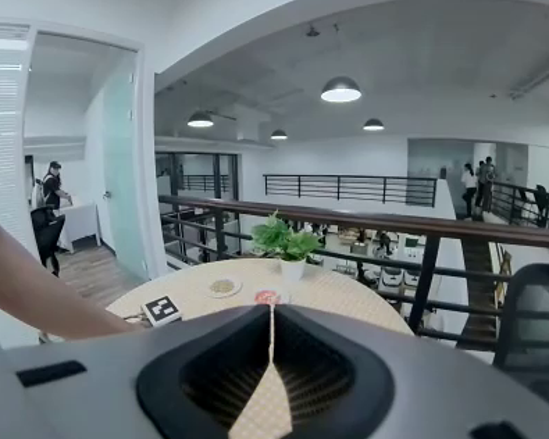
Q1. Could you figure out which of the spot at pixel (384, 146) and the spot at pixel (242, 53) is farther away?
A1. spot at pixel (384, 146)

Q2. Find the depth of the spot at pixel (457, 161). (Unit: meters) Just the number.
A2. 4.65

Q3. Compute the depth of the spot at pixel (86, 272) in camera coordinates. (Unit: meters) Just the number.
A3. 2.22

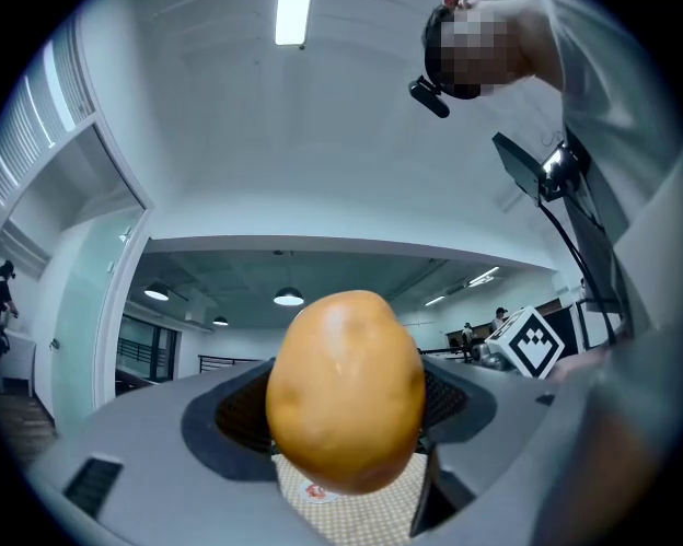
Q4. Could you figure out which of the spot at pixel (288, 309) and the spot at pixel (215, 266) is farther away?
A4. spot at pixel (288, 309)

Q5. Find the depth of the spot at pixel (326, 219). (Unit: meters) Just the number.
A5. 1.43

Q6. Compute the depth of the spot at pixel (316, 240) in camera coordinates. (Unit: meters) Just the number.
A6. 1.35

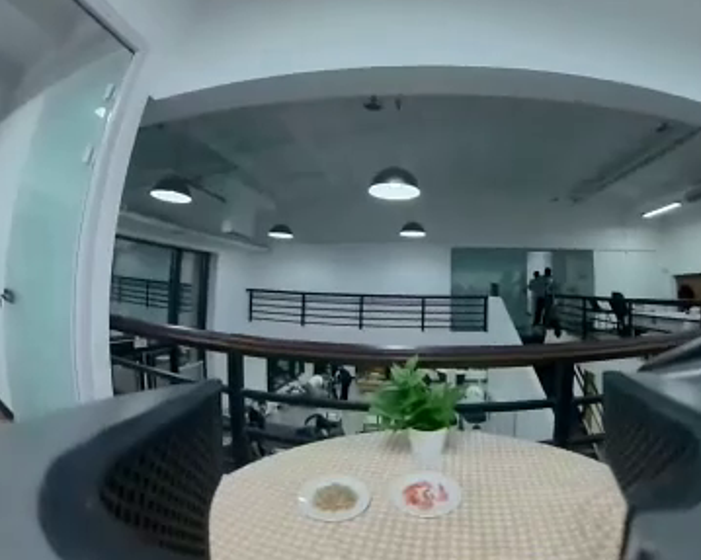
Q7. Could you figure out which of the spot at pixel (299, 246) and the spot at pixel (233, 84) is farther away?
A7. spot at pixel (299, 246)

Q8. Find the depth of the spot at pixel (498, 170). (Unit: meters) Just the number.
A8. 4.61

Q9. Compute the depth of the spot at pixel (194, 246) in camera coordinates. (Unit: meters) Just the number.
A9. 5.86

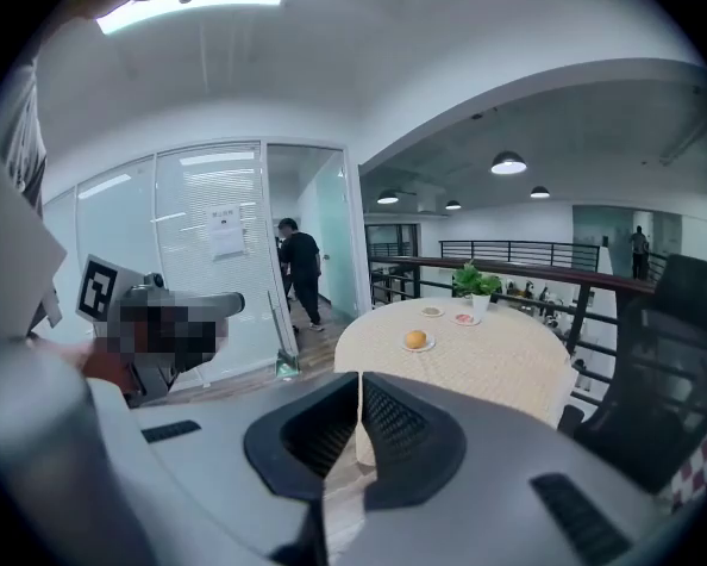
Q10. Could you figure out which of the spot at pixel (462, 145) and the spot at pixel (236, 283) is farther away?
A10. spot at pixel (462, 145)

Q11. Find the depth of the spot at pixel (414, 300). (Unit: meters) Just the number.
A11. 1.19

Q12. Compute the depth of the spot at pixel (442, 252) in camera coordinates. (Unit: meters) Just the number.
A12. 7.67

